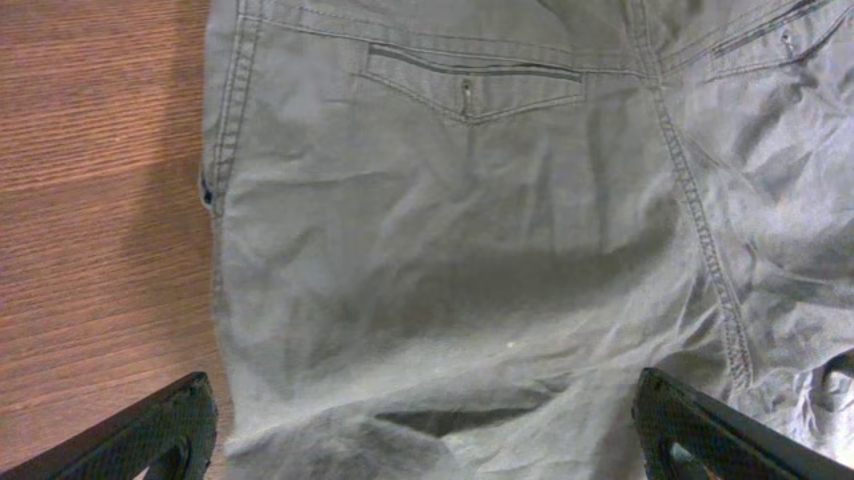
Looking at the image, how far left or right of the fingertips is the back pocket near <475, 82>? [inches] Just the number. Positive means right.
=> 1.1
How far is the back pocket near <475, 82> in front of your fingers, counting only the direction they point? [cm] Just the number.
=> 20.1
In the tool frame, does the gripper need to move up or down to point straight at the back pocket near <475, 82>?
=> up
